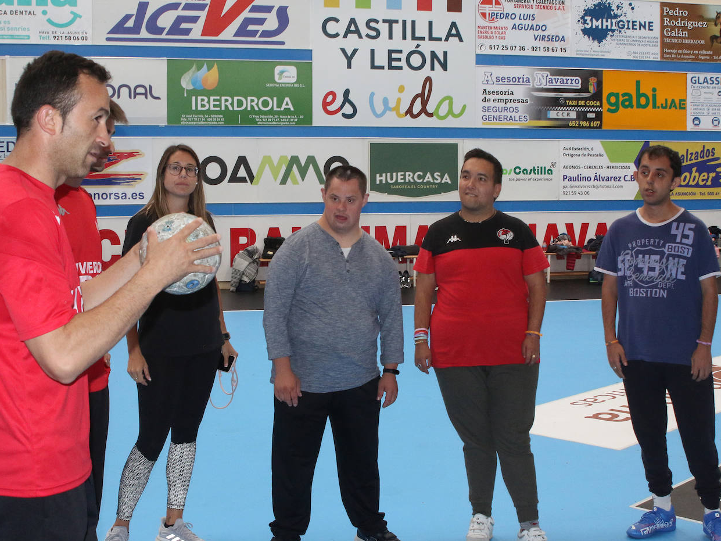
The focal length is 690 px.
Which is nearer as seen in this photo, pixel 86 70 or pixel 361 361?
pixel 86 70

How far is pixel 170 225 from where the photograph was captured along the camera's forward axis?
2.03 m

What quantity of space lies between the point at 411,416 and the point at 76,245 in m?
3.12

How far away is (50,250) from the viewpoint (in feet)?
5.25

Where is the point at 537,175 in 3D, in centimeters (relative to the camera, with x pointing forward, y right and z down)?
(1361, 346, -185)

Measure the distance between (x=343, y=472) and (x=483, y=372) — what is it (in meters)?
0.83

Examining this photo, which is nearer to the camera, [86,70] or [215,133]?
[86,70]

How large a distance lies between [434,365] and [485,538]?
84cm

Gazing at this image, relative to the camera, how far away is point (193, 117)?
12.3 metres

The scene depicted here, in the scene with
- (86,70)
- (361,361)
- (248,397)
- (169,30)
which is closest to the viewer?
(86,70)

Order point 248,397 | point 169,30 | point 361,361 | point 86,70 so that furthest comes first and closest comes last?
point 169,30
point 248,397
point 361,361
point 86,70

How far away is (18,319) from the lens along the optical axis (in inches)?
60.0

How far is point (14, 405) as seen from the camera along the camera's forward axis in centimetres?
164

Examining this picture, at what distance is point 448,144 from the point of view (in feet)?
43.4

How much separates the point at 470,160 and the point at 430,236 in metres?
0.43

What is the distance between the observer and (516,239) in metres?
3.43

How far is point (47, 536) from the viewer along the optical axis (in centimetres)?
171

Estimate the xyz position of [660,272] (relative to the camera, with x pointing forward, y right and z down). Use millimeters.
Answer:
(3469, 1491, 9)

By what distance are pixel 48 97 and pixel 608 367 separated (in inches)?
238

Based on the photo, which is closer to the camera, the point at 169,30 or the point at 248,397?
the point at 248,397

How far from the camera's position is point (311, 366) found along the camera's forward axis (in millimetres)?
3166

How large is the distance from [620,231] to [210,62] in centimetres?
1026

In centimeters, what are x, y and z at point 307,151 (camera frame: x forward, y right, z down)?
(1268, -98, -219)
